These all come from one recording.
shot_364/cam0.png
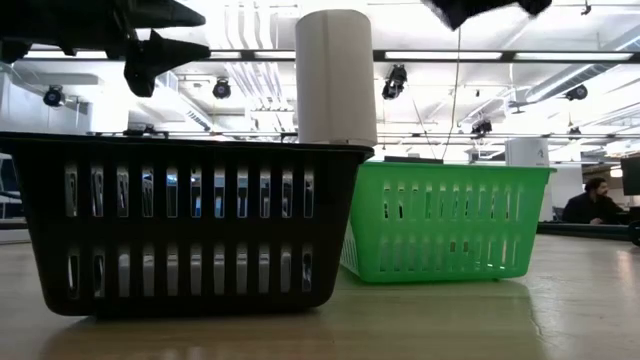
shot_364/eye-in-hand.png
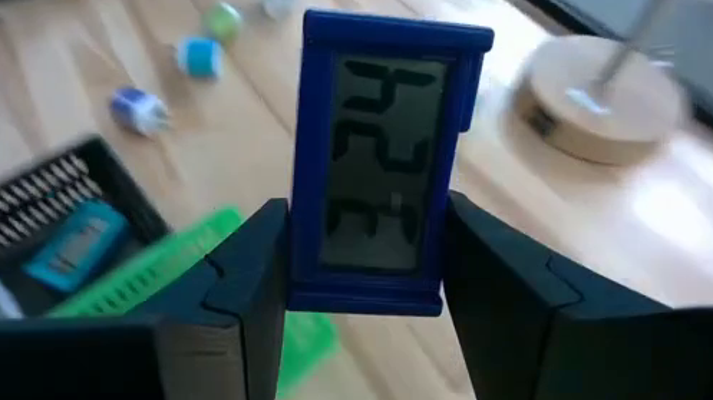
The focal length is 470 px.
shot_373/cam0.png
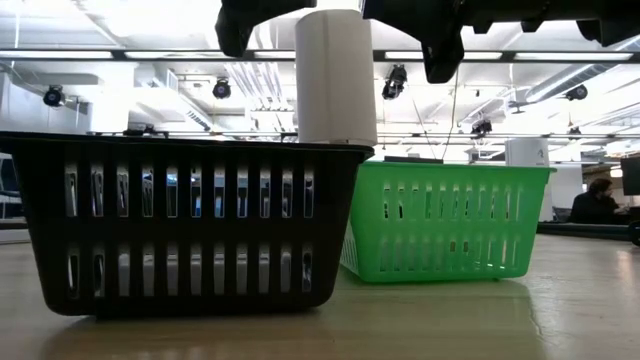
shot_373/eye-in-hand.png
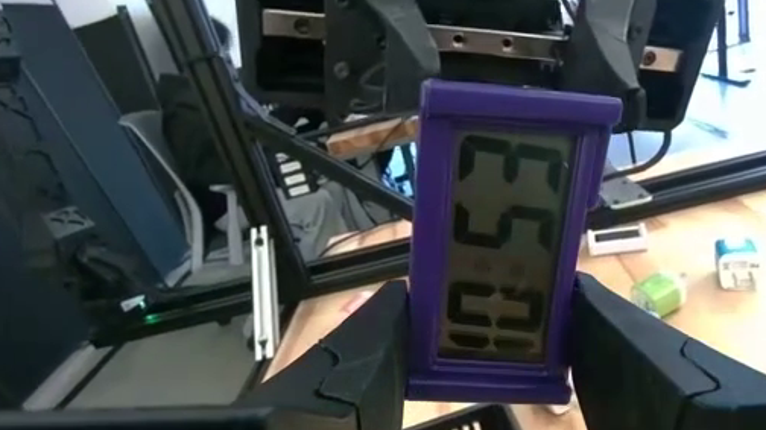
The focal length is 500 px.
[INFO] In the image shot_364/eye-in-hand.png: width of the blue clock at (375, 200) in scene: 3.1 cm
